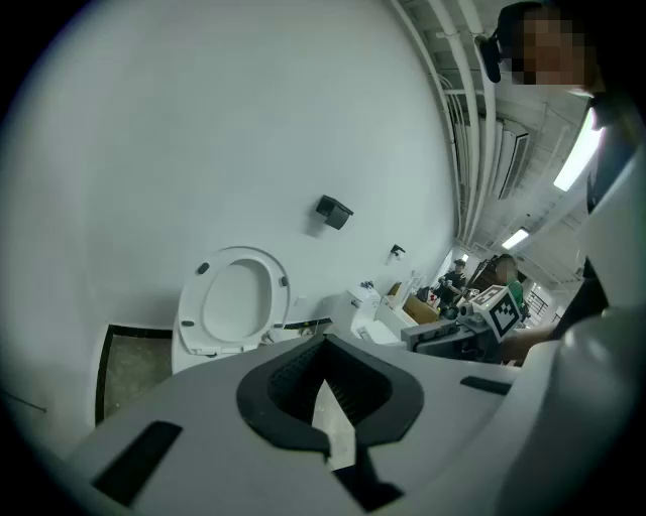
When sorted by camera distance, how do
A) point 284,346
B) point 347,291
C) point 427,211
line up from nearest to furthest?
point 284,346 < point 347,291 < point 427,211

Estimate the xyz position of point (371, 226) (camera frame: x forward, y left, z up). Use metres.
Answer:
(1.211, -0.416, 0.275)

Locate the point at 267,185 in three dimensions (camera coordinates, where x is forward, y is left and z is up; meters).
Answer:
(0.632, 0.244, 0.335)

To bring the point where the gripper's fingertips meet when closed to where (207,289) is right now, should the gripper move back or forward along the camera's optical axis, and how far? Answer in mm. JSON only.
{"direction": "forward", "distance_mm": 280}

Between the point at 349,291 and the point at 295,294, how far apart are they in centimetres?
42.0

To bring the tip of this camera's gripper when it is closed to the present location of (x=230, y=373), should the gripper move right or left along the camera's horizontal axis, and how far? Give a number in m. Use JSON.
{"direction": "left", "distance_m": 0.051}

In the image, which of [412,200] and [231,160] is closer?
[231,160]

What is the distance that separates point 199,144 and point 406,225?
5.964 feet

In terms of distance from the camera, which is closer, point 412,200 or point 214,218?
point 214,218

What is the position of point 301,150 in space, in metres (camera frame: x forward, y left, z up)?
(0.628, 0.097, 0.516)

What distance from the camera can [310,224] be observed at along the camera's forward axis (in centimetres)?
87.0

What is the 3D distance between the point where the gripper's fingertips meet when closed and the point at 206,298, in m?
0.463

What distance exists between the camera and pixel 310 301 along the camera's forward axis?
4.111 ft

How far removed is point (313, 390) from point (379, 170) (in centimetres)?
120.6

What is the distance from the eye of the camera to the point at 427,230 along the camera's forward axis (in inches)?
79.71

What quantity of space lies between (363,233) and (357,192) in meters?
0.350

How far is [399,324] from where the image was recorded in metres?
1.630

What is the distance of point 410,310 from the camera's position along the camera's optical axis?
207.8cm

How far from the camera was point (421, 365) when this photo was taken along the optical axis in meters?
0.060

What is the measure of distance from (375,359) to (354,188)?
101.0cm

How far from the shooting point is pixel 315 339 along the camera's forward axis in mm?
98

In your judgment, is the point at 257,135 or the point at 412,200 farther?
the point at 412,200

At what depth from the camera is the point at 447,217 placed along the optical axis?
2.468 m

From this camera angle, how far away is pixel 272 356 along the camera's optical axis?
0.074 meters

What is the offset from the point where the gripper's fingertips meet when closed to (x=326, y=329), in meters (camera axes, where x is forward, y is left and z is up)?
(1.347, -0.040, -0.653)

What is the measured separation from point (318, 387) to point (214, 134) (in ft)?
2.504

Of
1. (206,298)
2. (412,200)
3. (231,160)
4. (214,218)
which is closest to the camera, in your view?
(206,298)
